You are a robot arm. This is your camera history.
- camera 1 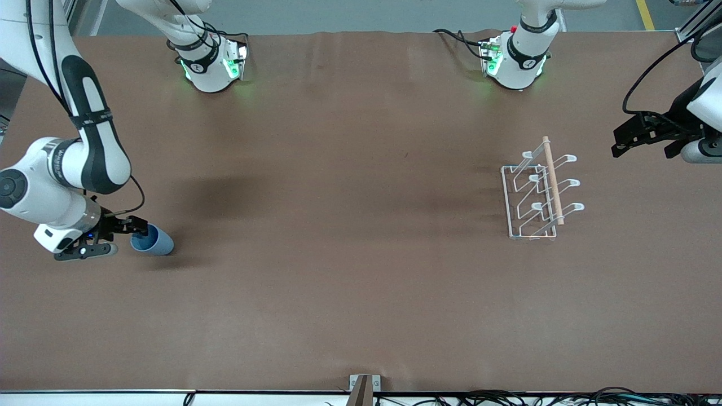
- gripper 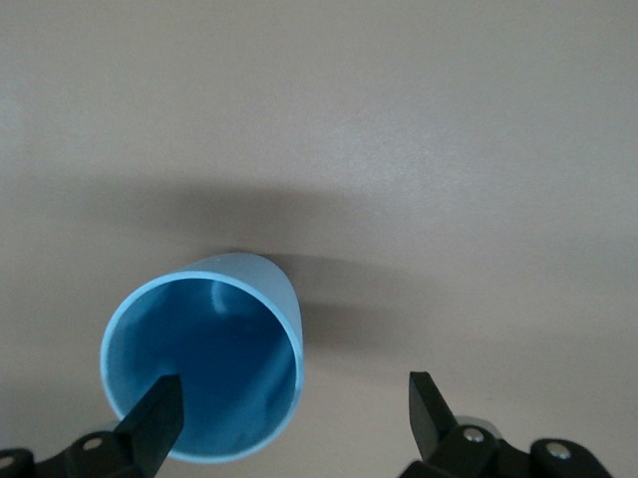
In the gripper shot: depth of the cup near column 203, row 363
Approximately 0.20 m
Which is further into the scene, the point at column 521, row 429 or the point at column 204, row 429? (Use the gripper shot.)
The point at column 521, row 429
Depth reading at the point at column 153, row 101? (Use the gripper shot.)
Approximately 0.23 m
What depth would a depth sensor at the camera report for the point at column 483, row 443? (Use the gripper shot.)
Approximately 0.10 m
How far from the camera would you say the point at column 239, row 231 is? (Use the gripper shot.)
Approximately 0.24 m
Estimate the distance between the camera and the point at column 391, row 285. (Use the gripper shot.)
Approximately 0.25 m
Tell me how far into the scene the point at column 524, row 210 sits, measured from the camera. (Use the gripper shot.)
Approximately 0.24 m
